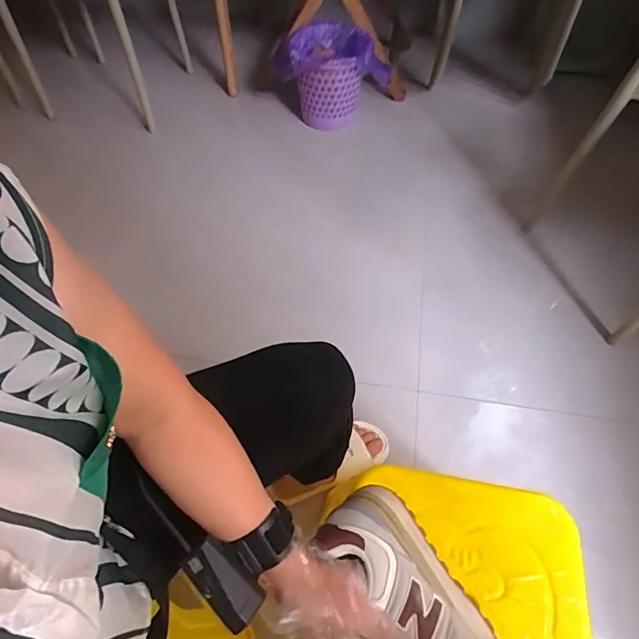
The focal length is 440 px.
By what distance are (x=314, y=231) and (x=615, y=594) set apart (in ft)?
3.596

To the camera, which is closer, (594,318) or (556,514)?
(556,514)

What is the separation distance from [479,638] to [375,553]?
10.9 cm

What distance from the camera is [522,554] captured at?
47.4cm

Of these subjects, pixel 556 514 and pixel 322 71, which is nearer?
pixel 556 514

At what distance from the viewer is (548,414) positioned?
86.8 centimetres

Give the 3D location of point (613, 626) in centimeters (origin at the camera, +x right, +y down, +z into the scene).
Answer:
(45.7, 47.7, 68.6)

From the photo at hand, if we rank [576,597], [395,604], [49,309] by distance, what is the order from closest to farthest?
[49,309]
[395,604]
[576,597]

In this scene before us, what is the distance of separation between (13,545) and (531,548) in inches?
18.98

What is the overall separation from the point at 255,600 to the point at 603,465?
0.729m

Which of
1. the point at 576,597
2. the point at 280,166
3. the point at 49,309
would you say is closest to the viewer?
the point at 49,309

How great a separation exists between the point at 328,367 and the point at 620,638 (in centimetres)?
65.9

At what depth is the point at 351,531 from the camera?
400 millimetres

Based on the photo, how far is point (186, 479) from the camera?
0.356 m

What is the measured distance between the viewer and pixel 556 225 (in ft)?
3.520

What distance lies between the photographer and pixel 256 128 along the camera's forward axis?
1.465 metres

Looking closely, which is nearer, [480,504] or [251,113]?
[480,504]

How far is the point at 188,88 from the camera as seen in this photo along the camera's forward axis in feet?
4.980

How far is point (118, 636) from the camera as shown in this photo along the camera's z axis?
34.6 cm

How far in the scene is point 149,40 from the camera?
1.477 meters

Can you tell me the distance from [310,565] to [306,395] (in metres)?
0.166

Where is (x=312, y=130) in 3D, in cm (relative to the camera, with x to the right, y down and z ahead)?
(-1.9, -56.5, 131.8)

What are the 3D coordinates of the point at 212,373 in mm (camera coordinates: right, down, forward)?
(-114, 58, 469)
